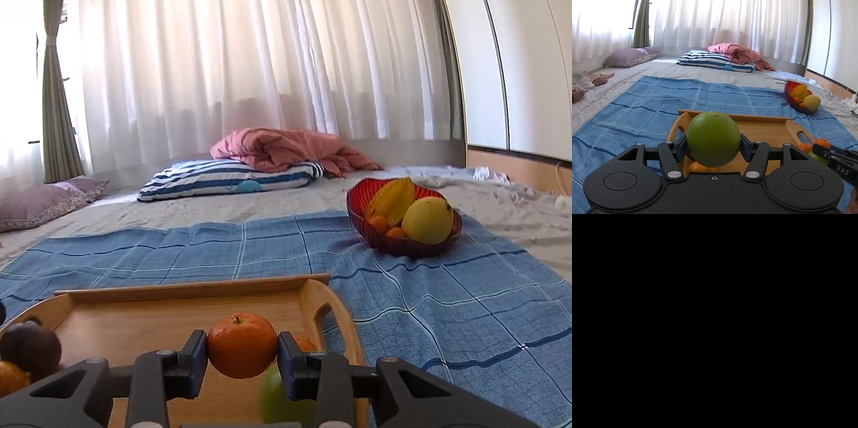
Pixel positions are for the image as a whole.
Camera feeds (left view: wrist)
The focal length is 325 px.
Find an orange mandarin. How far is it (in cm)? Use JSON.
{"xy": [242, 344], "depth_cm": 12.6}
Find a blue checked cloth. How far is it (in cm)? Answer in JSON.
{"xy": [203, 251], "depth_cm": 56.0}
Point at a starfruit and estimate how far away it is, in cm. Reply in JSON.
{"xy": [392, 202], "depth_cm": 50.9}
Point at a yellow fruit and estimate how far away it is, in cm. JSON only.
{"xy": [426, 219], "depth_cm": 43.3}
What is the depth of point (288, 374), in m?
0.10
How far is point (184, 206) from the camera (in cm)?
104.7
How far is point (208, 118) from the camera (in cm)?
160.5
